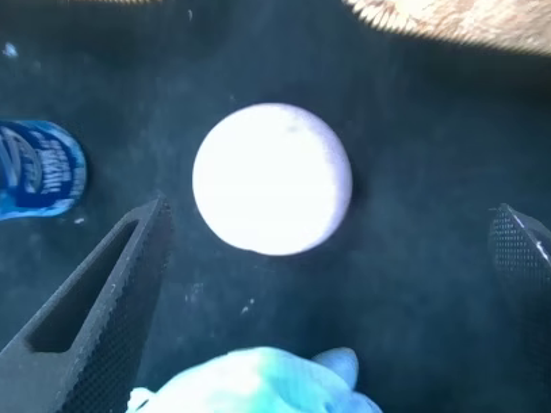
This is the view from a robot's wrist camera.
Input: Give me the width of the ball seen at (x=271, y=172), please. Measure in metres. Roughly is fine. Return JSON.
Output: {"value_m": 0.07}
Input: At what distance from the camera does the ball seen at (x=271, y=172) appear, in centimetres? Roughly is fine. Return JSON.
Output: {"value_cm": 17}
